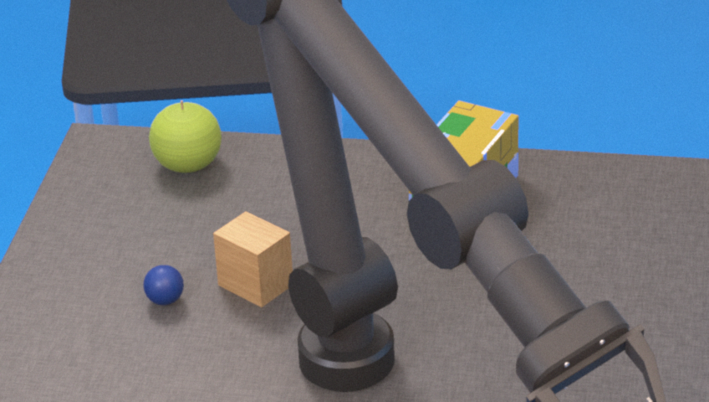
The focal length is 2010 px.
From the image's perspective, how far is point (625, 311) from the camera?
1949 mm

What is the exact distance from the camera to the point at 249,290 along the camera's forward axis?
6.483 ft

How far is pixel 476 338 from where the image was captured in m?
1.923

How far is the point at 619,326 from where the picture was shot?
158.7 centimetres

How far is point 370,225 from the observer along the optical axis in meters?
2.083

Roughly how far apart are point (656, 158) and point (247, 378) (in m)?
0.551

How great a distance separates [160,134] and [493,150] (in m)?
0.358

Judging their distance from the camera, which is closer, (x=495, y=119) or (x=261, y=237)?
(x=261, y=237)

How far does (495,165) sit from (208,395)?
382 mm

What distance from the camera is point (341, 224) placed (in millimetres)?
1796

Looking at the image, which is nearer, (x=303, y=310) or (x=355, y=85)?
(x=355, y=85)

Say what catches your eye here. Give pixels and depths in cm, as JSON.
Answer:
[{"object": "ball", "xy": [163, 285], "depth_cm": 195.9}]

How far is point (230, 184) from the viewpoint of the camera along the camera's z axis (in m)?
2.155

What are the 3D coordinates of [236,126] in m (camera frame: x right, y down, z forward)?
(-0.223, -0.141, 3.788)

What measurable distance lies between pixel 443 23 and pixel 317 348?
89.71 inches

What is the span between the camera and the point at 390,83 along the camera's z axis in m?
1.680

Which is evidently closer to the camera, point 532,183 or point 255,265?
point 255,265

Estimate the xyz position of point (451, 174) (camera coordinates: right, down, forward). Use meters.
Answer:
(0.080, -0.022, 1.657)
